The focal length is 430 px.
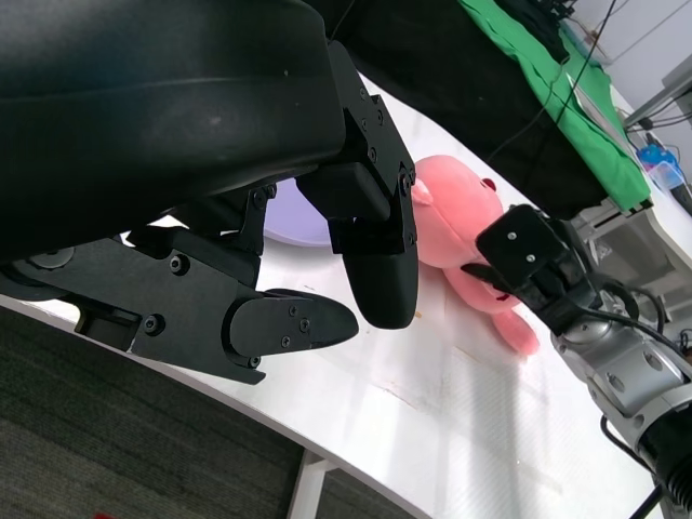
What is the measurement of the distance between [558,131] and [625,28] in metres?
1.528

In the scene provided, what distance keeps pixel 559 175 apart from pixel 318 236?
34.88 inches

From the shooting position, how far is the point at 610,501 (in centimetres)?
45.2

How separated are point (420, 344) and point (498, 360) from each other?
0.117 metres

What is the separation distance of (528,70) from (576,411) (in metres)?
0.722

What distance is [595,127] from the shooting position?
1.014 m

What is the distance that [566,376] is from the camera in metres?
0.530

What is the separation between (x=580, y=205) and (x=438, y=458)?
0.972 meters

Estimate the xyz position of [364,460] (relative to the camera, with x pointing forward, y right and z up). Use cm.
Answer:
(30.9, 0.9, -14.5)

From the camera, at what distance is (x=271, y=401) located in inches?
11.41

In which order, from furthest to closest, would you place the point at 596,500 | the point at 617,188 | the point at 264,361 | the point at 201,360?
the point at 617,188 → the point at 596,500 → the point at 264,361 → the point at 201,360

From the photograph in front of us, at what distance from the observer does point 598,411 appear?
533 millimetres

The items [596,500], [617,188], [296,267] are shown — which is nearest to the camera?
[296,267]

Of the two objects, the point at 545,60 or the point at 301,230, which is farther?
the point at 545,60

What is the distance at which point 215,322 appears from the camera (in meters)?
0.101

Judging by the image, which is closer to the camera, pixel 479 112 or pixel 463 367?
pixel 463 367

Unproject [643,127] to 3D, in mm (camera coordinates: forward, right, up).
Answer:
(1627, 1119, 509)

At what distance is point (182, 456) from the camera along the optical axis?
87.4 cm

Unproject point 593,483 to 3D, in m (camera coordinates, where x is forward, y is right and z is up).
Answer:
(0.451, 0.256, -0.239)

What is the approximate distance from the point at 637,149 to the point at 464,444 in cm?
153.3

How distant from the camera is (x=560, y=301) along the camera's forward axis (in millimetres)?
314

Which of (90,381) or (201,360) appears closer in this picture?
(201,360)

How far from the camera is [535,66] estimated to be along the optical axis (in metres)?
0.936
